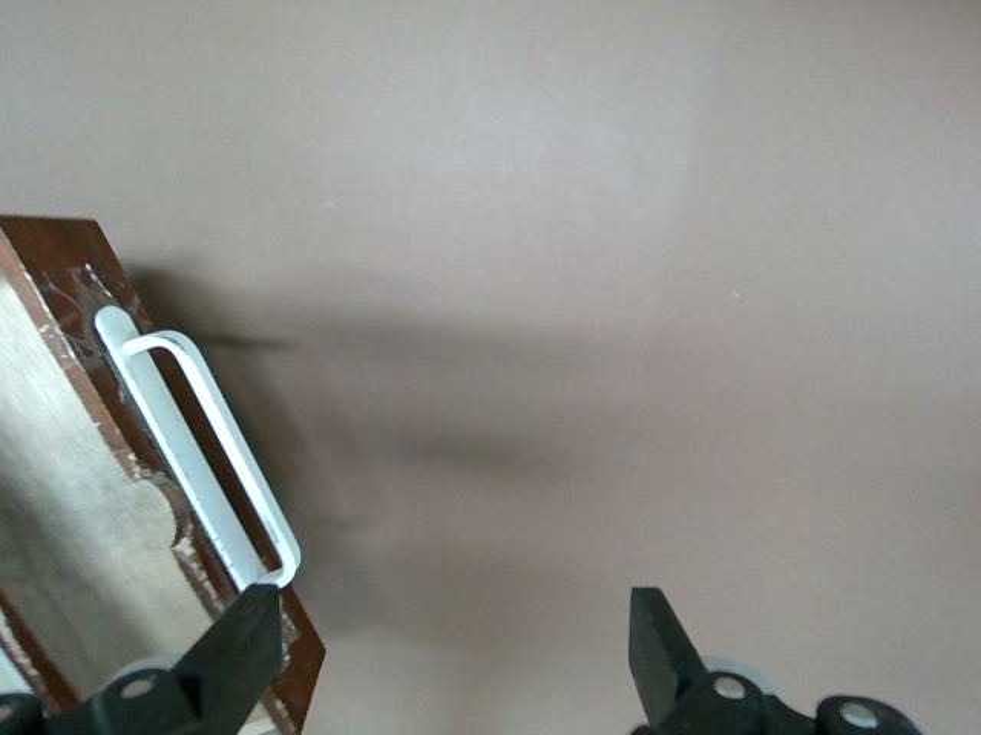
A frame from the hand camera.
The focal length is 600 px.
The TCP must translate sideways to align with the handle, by 16.4 centimetres to the left.
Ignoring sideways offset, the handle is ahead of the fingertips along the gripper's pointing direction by 18.9 centimetres.
